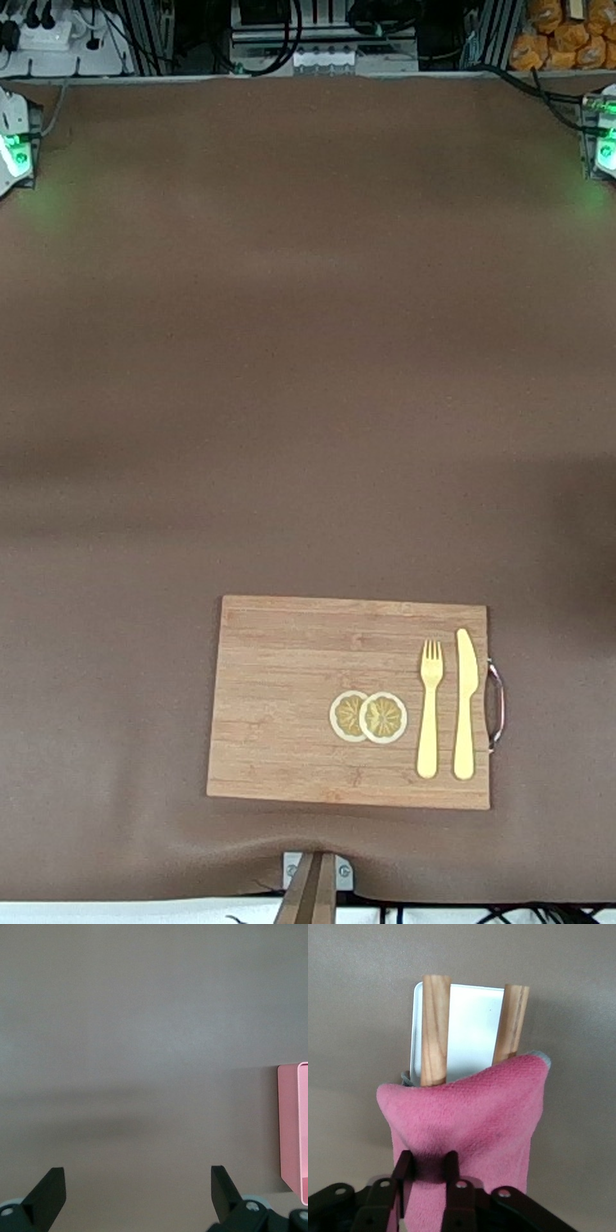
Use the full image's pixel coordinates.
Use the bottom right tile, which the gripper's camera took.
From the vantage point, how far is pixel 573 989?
9.83 inches

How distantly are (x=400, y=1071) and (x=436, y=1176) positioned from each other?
0.149 metres

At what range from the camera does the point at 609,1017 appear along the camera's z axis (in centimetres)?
25.9

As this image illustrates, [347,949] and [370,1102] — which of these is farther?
[370,1102]

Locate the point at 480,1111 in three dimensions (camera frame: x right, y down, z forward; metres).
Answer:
(0.011, 0.019, 0.144)

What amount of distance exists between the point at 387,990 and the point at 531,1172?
0.894 feet

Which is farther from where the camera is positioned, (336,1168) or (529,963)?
(336,1168)

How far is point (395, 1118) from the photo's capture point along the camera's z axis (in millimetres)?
148

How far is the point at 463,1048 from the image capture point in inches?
10.23

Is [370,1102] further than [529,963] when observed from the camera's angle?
Yes

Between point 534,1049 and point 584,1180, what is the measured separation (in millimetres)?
187

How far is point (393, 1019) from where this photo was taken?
25.4 centimetres

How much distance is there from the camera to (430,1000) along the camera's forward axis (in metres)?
0.130

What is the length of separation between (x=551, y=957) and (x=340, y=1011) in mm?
215

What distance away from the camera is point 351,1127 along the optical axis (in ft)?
0.967

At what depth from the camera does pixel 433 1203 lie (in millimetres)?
158

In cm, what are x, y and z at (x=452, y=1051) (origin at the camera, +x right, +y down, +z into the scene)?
(-1.0, -2.8, 26.0)
